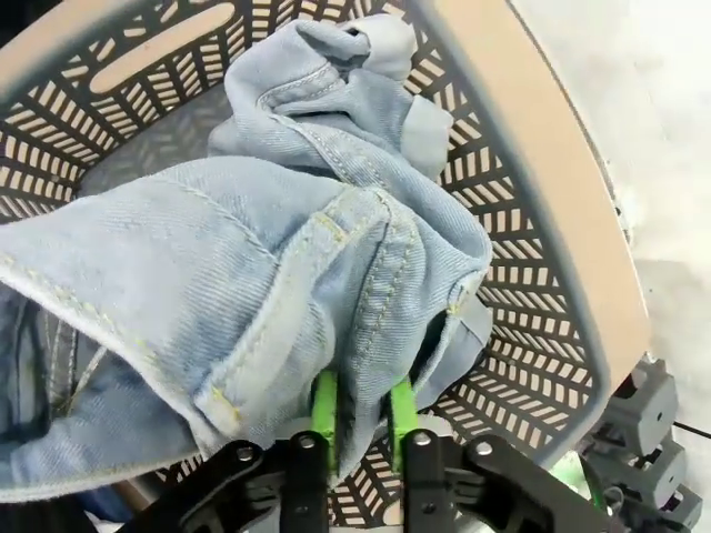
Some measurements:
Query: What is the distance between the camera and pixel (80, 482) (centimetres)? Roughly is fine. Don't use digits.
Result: eight centimetres
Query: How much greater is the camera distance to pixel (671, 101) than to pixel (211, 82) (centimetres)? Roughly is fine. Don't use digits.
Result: sixty-seven centimetres
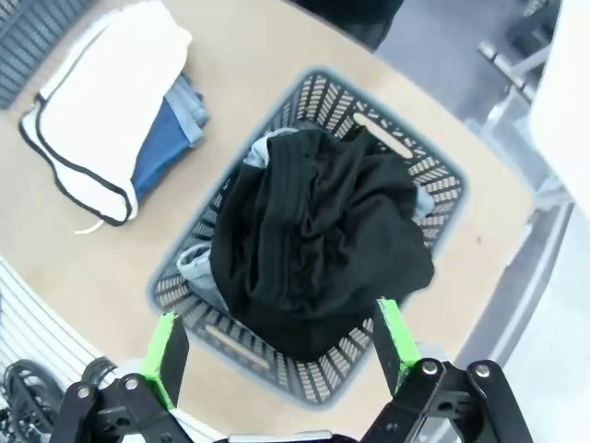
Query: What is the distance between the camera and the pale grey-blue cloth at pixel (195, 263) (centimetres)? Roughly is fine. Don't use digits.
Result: thirty-two centimetres
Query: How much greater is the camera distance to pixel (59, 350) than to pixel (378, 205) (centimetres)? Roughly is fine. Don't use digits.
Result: twenty-one centimetres
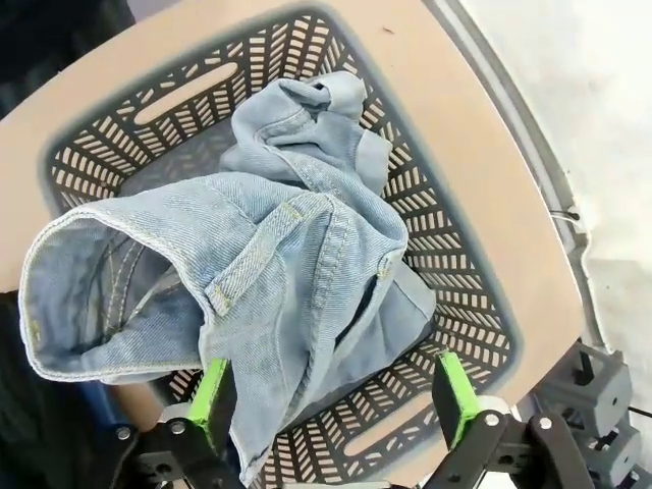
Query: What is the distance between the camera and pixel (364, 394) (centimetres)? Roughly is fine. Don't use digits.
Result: thirty-two centimetres
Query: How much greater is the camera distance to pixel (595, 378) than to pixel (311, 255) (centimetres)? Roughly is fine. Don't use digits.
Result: ninety-two centimetres
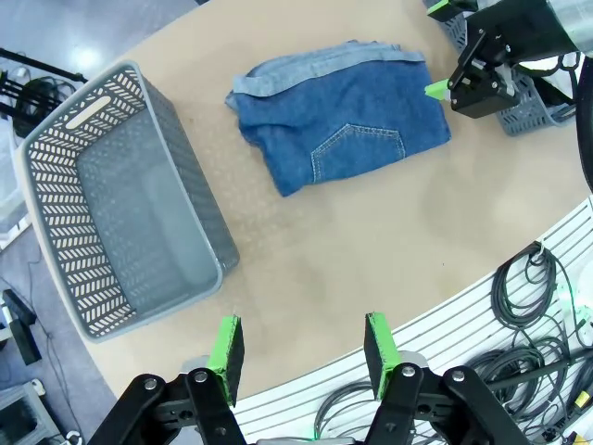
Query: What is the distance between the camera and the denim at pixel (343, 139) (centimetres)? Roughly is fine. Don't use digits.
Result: forty-two centimetres
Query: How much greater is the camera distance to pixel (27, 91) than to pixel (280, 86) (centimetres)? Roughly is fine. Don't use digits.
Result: ninety-five centimetres
